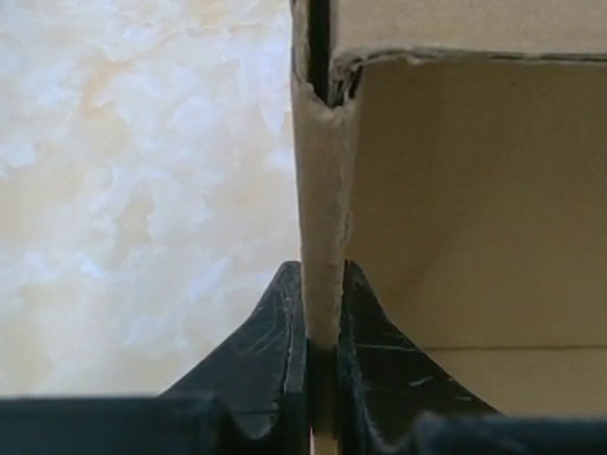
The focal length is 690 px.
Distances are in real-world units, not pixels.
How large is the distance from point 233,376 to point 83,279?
0.696ft

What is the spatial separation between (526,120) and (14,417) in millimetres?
128

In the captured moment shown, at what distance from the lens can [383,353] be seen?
3.72 inches

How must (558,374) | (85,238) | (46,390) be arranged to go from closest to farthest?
(558,374)
(46,390)
(85,238)

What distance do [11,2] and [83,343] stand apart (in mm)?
212

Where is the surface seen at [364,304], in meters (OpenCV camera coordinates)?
(0.010, 0.013, 0.117)

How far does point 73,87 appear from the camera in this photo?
1.110 feet

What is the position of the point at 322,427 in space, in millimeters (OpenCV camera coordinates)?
(3, 32, 111)

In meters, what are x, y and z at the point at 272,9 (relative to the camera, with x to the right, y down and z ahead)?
(-0.016, -0.114, 0.355)

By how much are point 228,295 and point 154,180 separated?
0.067m

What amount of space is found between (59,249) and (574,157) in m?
0.215

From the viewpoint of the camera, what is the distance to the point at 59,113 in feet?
1.083

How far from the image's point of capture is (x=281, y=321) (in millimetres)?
109

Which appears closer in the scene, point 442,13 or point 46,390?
point 442,13

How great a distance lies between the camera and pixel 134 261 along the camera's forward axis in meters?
0.286

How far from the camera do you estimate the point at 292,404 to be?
0.078 meters

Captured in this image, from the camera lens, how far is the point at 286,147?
1.013 ft

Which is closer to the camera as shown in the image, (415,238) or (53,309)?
(415,238)

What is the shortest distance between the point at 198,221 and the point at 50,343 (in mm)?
75

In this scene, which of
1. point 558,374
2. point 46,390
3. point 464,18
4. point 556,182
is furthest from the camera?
point 46,390

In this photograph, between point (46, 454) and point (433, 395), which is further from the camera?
point (433, 395)

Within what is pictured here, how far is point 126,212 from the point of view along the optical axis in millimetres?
298

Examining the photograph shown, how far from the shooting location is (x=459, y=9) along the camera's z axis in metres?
0.072
